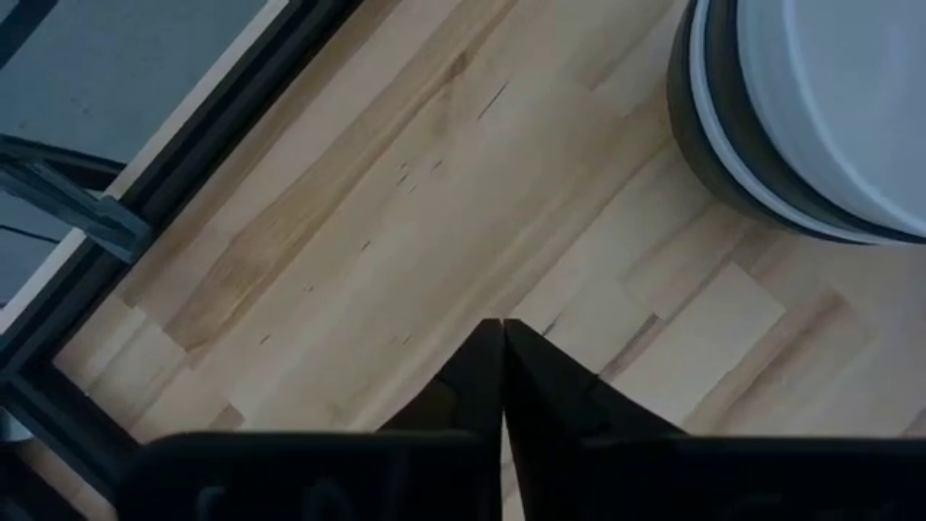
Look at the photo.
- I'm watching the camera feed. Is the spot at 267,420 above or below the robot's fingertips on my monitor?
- below
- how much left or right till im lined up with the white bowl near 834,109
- 9 cm right
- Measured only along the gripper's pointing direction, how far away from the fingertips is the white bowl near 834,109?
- ~4 cm
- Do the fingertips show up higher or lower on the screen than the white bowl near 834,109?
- lower
